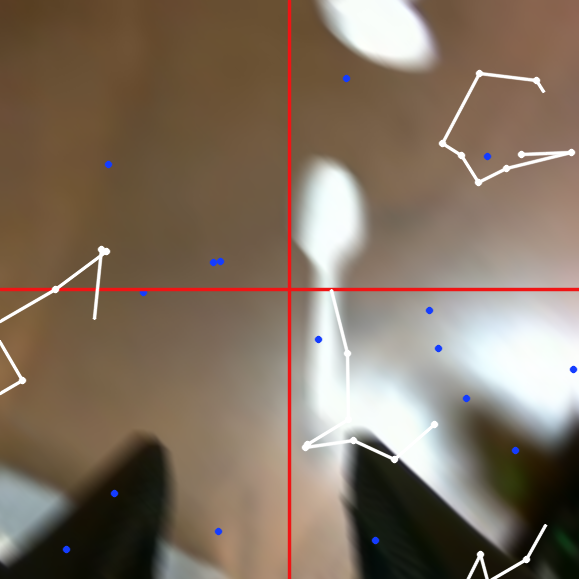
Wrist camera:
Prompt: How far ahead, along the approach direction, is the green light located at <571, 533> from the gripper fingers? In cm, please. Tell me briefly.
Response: About 18.2 centimetres.

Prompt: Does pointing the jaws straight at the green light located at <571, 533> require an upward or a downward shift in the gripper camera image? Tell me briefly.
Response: Down, in the camera frame.

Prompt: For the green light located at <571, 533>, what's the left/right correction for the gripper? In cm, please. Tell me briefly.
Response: 22.0 centimetres to the right, more or less.

